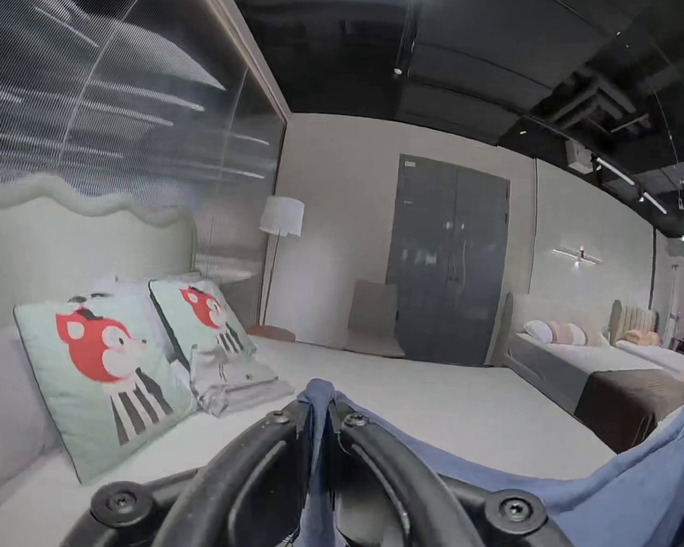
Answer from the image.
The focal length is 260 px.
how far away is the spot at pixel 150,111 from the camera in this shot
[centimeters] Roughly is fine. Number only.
88
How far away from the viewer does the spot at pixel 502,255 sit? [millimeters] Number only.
2815
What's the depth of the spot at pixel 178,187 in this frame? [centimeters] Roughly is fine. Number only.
124
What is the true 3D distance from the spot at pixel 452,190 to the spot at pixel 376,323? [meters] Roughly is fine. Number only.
1.87
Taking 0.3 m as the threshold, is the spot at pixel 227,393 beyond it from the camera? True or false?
true
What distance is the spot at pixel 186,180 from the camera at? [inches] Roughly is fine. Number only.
52
